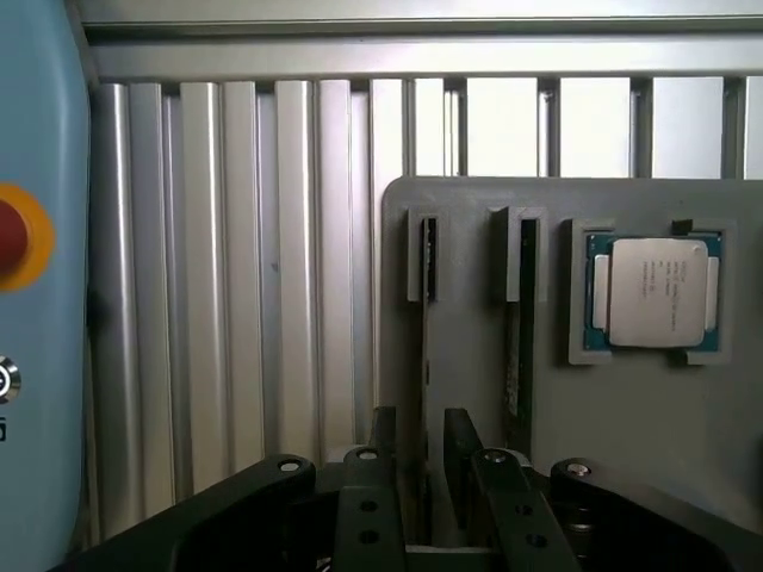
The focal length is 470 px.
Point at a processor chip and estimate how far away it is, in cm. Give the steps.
Location: (658, 274)
Endpoints: (655, 347), (659, 239)
Apparent span = √((659 - 655)² + (347 - 239)²) = 108 px
Real span ≈ 4.2 cm
Depth = focal length × real span / apparent span = 470 × 4.2 / 108 = 18.3 cm
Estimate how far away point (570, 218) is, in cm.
18.5
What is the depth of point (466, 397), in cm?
19.5
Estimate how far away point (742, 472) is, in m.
0.197
